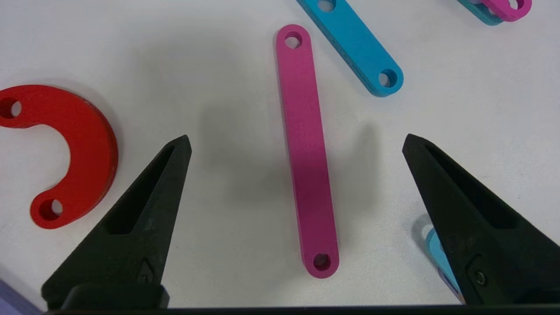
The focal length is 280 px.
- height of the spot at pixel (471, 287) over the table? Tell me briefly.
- Its height is 69 millimetres.
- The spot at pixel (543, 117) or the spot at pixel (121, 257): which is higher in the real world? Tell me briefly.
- It's the spot at pixel (121, 257).
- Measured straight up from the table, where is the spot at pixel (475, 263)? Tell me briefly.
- It's 71 millimetres up.
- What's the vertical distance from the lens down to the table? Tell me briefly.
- It's 146 millimetres up.
